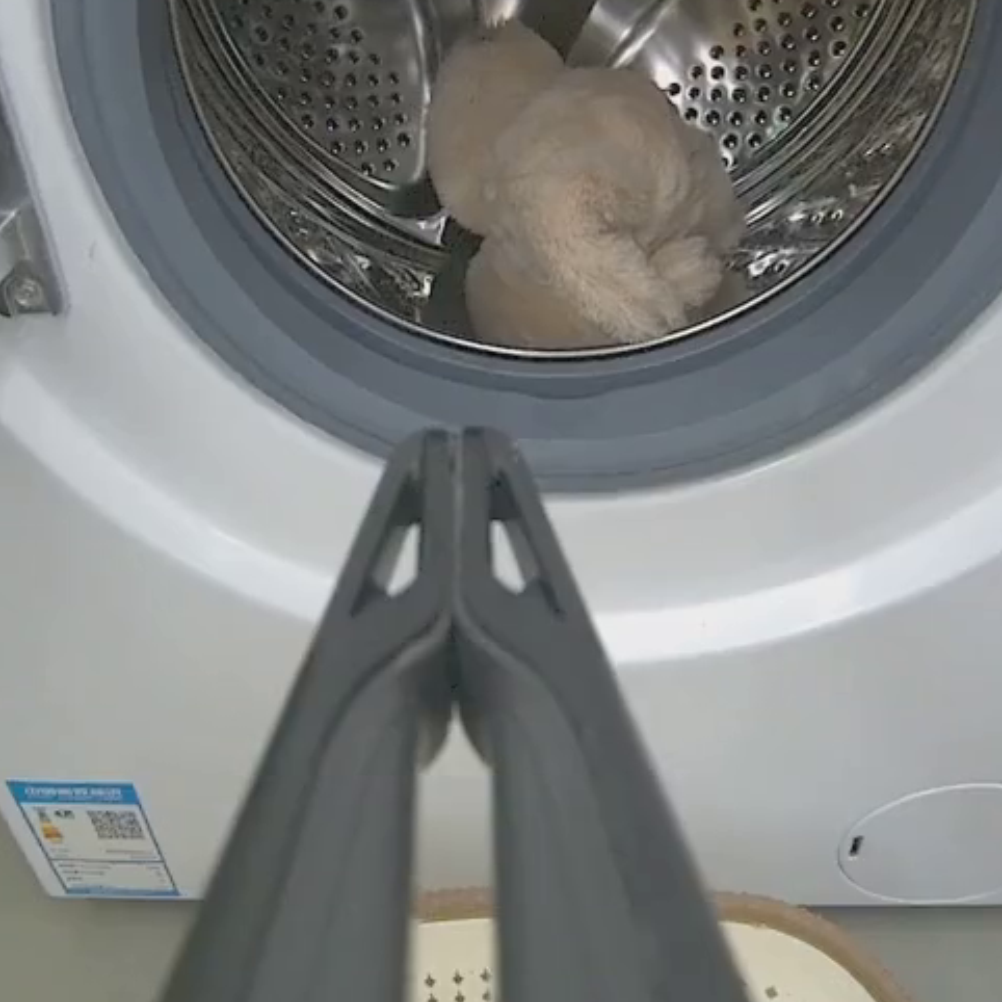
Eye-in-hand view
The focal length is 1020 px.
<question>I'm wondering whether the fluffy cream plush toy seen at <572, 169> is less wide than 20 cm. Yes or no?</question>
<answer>yes</answer>
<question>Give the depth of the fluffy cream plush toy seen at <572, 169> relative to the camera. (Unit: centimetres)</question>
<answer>46.6 cm</answer>
